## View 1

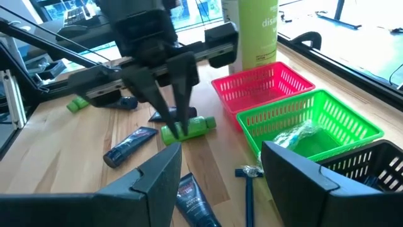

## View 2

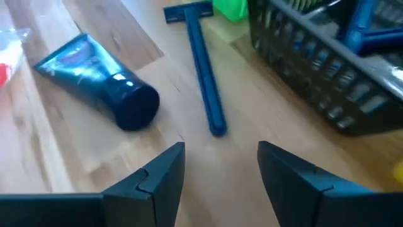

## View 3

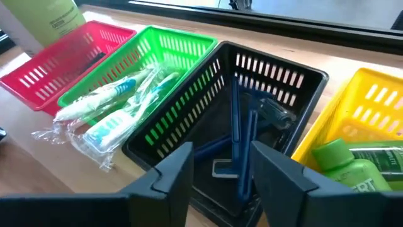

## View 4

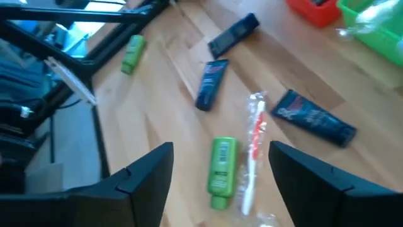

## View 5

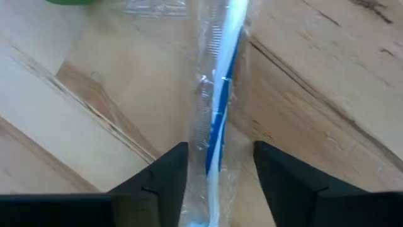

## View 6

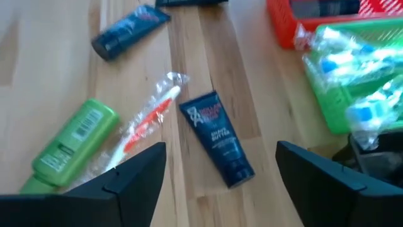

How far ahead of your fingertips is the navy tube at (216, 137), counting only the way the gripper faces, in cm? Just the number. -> 8.0
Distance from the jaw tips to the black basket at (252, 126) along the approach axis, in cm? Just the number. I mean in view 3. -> 8.8
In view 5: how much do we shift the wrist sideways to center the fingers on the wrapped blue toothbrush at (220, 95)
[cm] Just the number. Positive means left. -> 0.3
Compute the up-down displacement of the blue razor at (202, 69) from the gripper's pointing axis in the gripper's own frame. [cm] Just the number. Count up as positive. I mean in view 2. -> 3.6
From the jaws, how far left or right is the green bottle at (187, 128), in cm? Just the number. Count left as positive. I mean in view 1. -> 2.9
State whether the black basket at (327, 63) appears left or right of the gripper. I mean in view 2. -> right
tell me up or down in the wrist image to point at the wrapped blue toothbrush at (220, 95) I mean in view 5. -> up
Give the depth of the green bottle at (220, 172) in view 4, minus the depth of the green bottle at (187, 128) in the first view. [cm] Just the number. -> 8.1
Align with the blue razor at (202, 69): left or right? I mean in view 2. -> left
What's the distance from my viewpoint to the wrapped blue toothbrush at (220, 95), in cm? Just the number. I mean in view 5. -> 10.2
